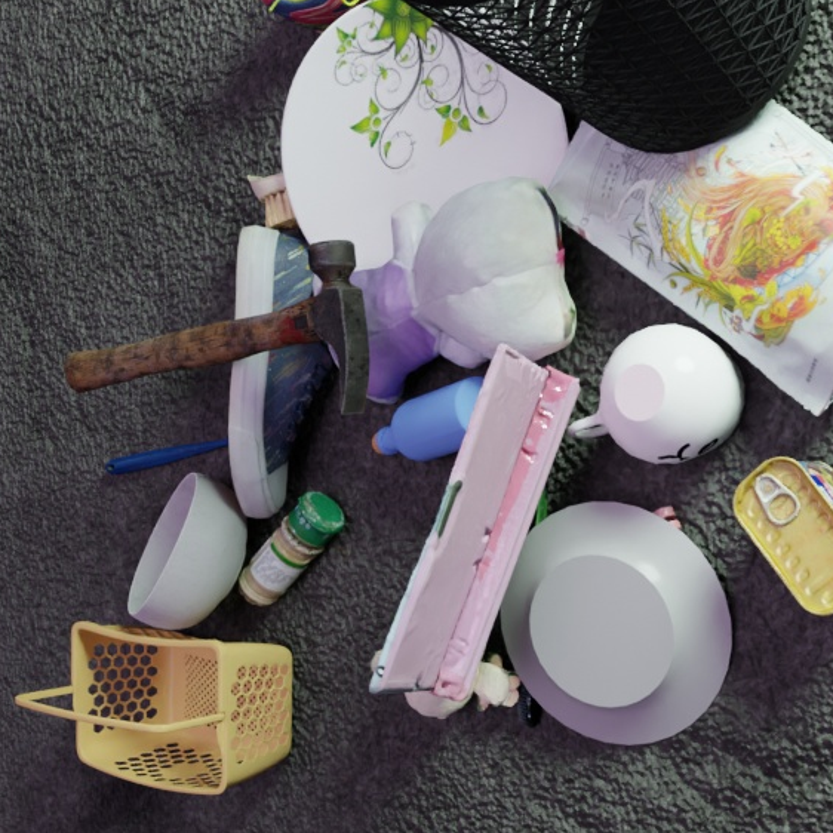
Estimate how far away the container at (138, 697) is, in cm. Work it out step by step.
Edge pixels: (16, 697), (293, 732)
Physical size ≈ 23.0 cm
Size in pixels = √((293 - 16)² + (732 - 697)²) = 279 px
Focal length ≈ 1360 px
Distance = focal length · physical size / size in pixels = 1360 · 23.0 / 279 = 112.1 cm
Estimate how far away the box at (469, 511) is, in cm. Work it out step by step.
Edge pixels: (547, 366), (414, 709)
Physical size ≈ 24.3 cm
Size in pixels = √((547 - 414)² + (709 - 366)²) = 368 px
Distance = focal length · physical size / size in pixels = 1360 · 24.3 / 368 = 89.8 cm
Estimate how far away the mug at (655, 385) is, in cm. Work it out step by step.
Edge pixels: (705, 334), (634, 457)
Physical size ≈ 9.4 cm
Size in pixels = √((705 - 634)² + (457 - 334)²) = 142 px
Distance = focal length · physical size / size in pixels = 1360 · 9.4 / 142 = 90.0 cm
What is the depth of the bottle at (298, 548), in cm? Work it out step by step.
Edge pixels: (334, 499), (245, 600)
Physical size ≈ 10.9 cm
Size in pixels = √((334 - 245)² + (600 - 499)²) = 135 px
Distance = focal length · physical size / size in pixels = 1360 · 10.9 / 135 = 109.8 cm
